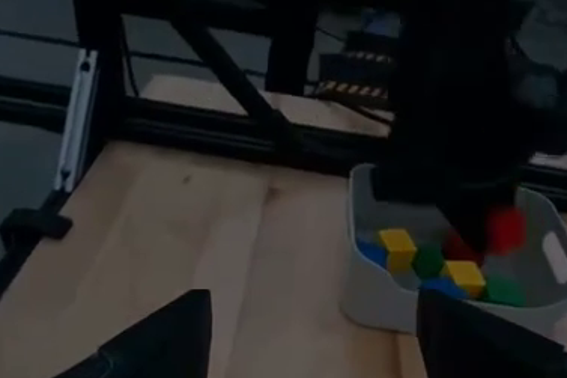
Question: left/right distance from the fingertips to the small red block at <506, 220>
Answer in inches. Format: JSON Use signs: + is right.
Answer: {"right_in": 7}

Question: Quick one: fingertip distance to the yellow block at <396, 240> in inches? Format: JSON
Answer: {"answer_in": 14}

